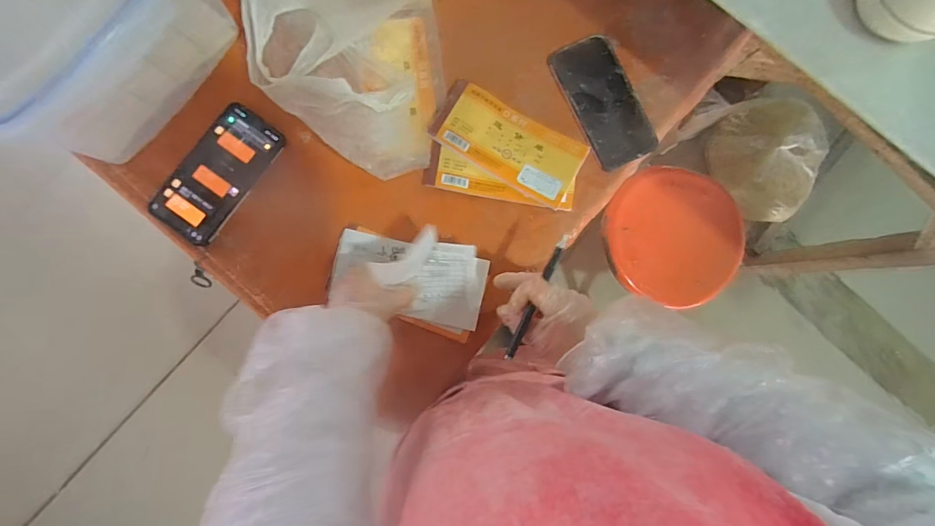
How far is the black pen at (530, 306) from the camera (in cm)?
41.0
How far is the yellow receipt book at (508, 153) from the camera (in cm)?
50.2
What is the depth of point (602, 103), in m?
0.508
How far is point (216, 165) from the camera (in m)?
0.480
